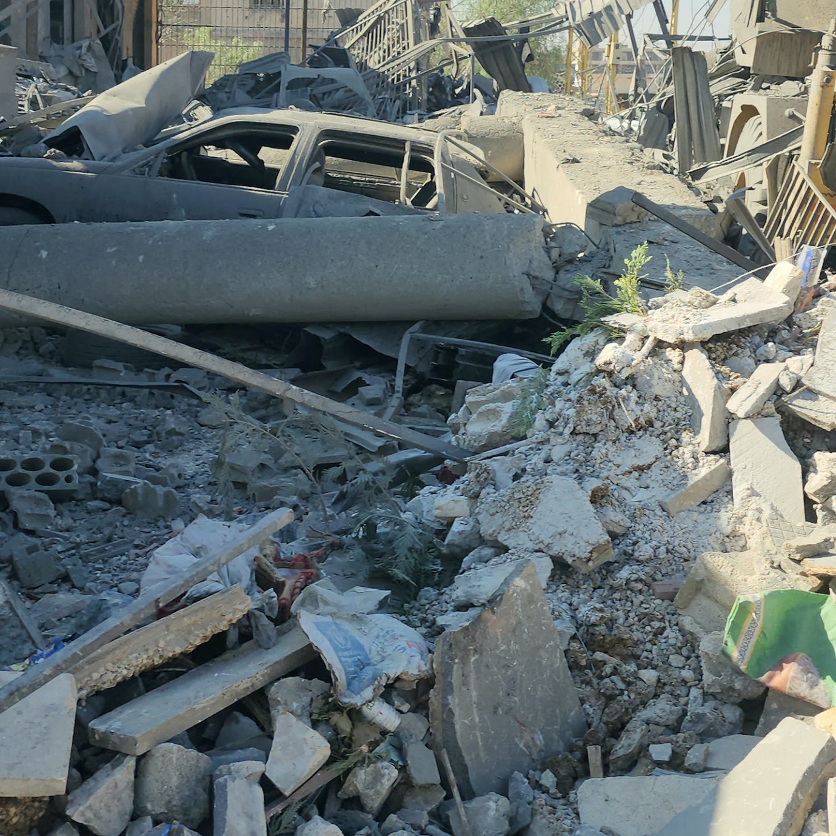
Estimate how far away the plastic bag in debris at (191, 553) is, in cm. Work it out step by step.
Edge pixels: (139, 583), (255, 584)
Real size ≈ 36.7 cm
Size in pixels = √((255 − 139)² + (584 − 583)²) = 116 px
Focal length ≈ 1160 px
Distance = focal length × real size ÷ size in pixels = 1160 × 36.7 ÷ 116 = 367.0 cm
